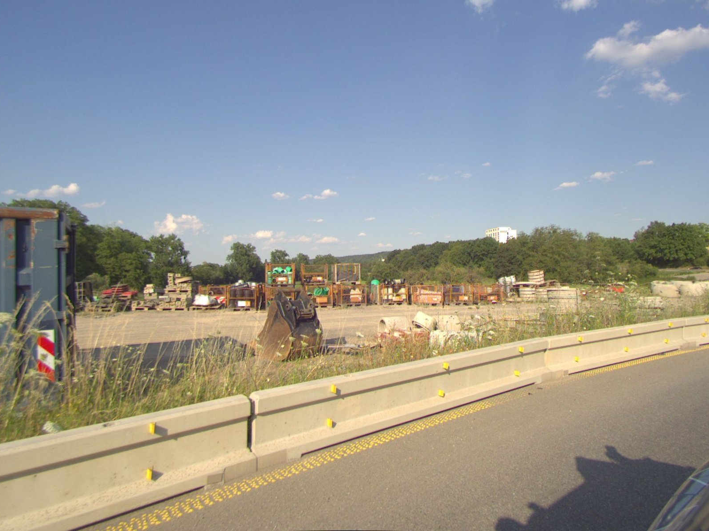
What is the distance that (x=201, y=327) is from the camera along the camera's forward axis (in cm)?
1229

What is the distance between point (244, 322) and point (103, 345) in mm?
4714

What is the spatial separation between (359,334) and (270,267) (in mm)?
10327

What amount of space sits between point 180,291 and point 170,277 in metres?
0.82

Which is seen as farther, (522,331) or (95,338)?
(95,338)

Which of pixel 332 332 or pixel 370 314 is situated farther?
pixel 370 314

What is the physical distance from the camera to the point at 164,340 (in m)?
10.1

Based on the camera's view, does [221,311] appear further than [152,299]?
No

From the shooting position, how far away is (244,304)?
18.5 meters

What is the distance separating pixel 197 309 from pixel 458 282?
1317 centimetres

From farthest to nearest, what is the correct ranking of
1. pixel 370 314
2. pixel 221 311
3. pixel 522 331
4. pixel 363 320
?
1. pixel 221 311
2. pixel 370 314
3. pixel 363 320
4. pixel 522 331

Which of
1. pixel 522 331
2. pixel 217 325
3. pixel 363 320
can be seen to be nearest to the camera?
pixel 522 331

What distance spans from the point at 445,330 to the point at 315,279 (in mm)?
12603

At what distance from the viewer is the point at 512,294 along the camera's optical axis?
76.1 ft

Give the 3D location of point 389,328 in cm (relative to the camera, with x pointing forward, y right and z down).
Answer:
(937, 74, 130)

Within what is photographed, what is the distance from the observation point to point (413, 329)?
29.7 feet

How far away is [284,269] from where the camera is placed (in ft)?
64.0

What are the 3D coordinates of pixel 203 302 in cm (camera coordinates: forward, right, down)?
(1859, -641, 151)

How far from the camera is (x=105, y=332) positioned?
1157 centimetres

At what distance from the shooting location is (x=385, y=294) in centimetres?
2050

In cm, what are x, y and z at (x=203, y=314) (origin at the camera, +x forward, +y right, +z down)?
(1653, -569, 178)

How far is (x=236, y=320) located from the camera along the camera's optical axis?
567 inches

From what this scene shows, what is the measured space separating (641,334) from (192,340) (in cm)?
881
